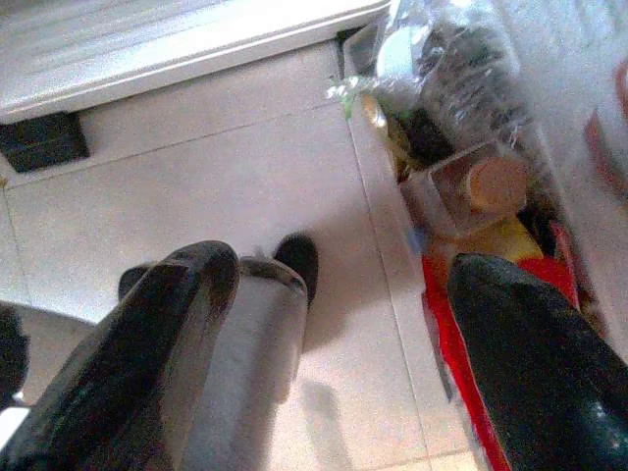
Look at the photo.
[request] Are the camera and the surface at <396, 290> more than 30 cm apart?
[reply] Yes.
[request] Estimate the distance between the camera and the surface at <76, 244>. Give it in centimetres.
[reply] 64.5
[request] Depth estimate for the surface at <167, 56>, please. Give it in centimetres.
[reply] 58.6
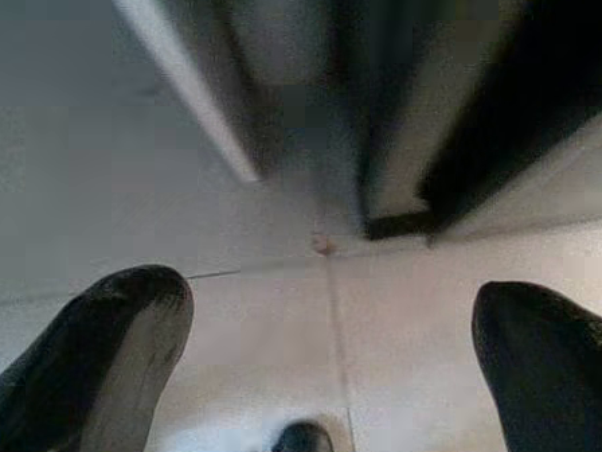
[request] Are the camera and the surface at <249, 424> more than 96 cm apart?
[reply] No.
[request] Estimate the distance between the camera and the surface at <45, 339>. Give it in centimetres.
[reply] 6.9
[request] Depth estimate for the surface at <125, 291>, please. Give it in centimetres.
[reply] 8.0
